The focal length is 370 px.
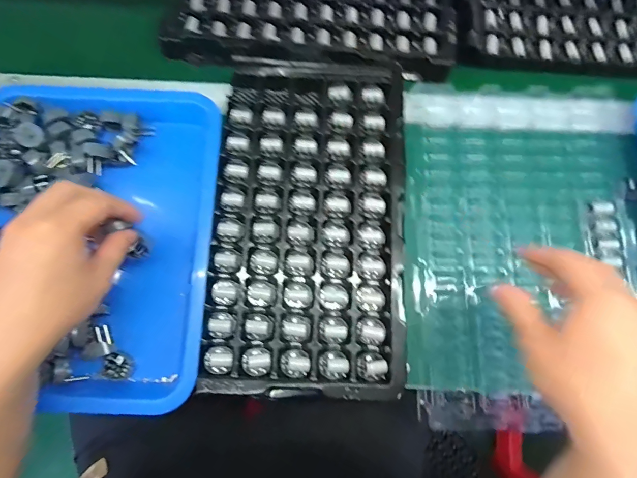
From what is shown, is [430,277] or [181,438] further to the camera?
[181,438]

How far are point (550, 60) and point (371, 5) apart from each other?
23.2cm

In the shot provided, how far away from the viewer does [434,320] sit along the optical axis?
38.6 cm

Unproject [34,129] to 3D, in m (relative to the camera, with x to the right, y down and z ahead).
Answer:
(-0.307, -0.118, 0.390)

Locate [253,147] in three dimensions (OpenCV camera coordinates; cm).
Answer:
(-7.2, -10.1, 40.4)

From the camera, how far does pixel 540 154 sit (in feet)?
1.419

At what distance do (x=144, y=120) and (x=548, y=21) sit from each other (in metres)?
0.505

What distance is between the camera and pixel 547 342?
0.268 metres

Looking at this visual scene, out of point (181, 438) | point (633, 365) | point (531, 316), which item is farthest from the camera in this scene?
point (181, 438)

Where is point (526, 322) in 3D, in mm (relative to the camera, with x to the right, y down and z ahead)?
(155, 62, 281)

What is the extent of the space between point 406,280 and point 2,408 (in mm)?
366

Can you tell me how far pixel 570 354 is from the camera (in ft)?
0.843

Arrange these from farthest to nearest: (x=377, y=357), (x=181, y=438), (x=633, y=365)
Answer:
(x=181, y=438) > (x=377, y=357) > (x=633, y=365)

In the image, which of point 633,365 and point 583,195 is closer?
point 633,365

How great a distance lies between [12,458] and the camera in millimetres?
293

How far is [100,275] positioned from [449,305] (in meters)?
0.327

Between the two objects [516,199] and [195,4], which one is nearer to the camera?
[516,199]

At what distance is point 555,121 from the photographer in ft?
1.430

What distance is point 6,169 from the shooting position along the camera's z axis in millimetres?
375

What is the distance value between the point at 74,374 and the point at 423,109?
1.544ft

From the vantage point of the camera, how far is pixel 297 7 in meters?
0.464

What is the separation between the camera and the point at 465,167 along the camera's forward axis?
426mm

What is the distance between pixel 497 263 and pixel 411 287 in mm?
95
